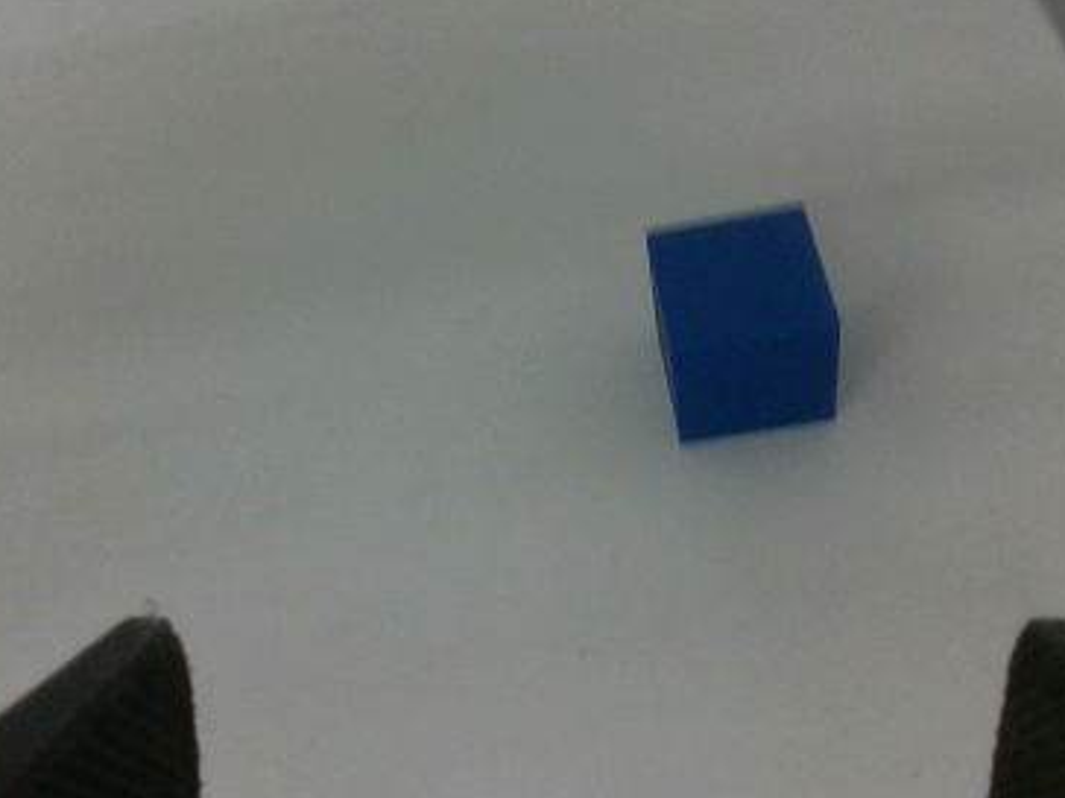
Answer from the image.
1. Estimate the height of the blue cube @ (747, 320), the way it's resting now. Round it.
2 in
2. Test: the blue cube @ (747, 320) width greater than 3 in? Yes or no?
No
